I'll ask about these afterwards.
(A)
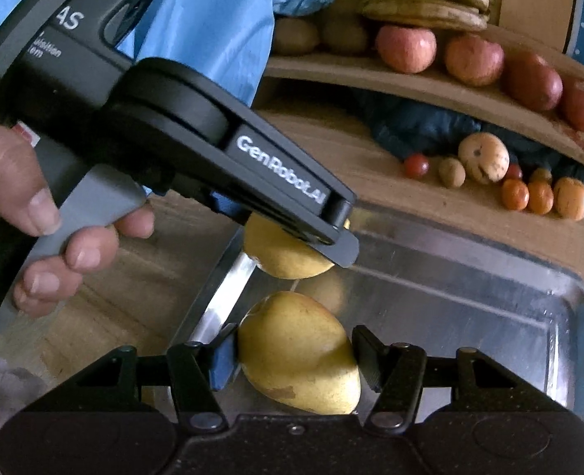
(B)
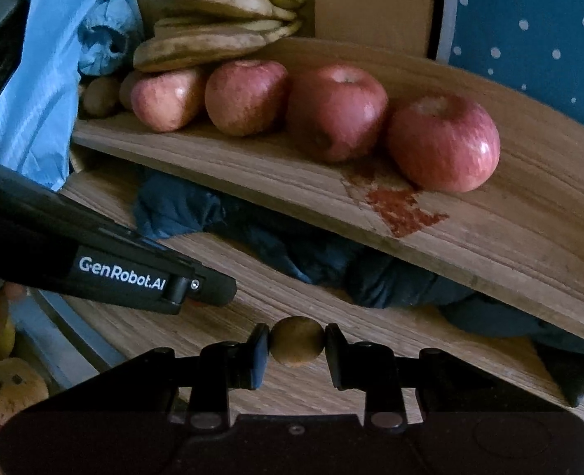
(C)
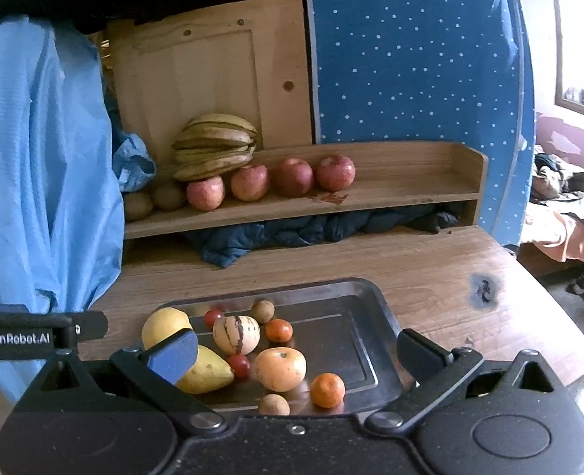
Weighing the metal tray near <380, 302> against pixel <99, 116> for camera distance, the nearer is the metal tray near <380, 302>.
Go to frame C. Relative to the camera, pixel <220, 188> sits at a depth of 47.9 cm.
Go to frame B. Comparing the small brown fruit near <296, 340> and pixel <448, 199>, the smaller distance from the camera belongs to the small brown fruit near <296, 340>.
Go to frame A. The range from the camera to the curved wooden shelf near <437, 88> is 25.3 cm.
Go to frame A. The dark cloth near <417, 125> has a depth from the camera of 27.3 cm.
